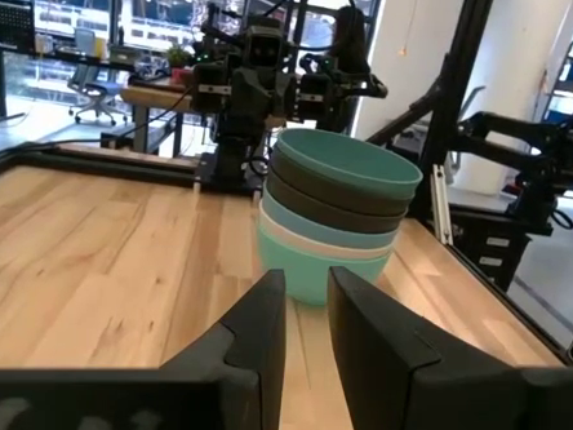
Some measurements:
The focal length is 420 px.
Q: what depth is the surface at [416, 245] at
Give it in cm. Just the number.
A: 67.4
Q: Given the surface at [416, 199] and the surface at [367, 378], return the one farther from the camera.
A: surface at [416, 199]
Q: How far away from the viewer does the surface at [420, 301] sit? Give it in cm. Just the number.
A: 50.4
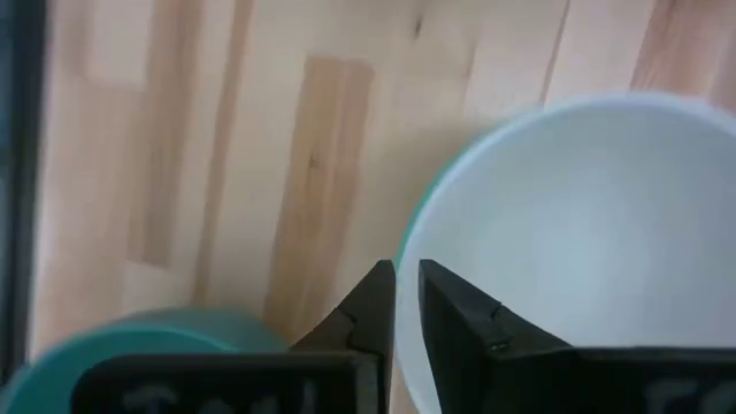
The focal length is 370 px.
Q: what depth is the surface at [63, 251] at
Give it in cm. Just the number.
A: 21.9
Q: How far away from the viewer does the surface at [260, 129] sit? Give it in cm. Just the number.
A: 20.8
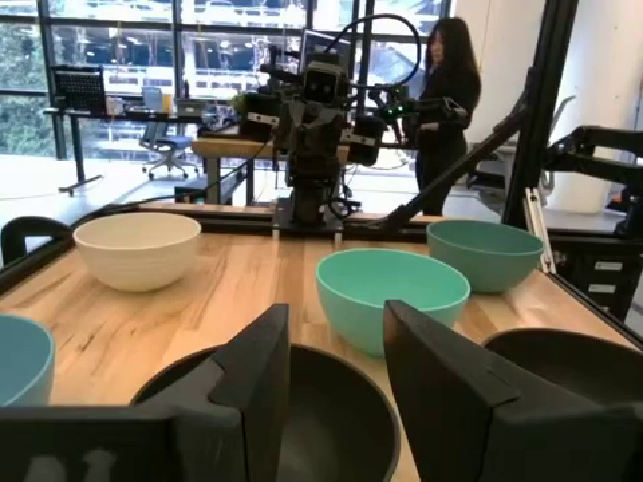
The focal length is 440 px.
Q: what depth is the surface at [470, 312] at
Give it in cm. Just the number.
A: 53.3
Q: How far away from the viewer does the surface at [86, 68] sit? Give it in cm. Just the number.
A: 403.2
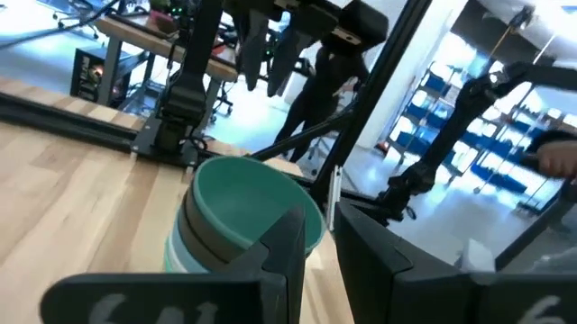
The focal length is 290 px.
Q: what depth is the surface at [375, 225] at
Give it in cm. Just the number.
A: 8.3
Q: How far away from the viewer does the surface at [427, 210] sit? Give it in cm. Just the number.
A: 384.8
